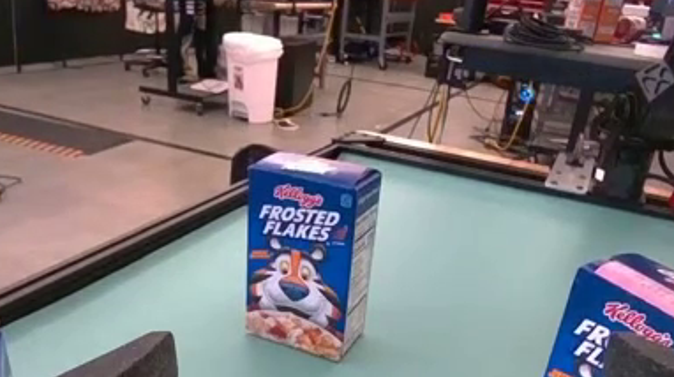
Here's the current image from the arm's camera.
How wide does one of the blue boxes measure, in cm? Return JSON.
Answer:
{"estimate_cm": 8.1}
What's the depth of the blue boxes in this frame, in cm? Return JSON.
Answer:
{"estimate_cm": 35.9}
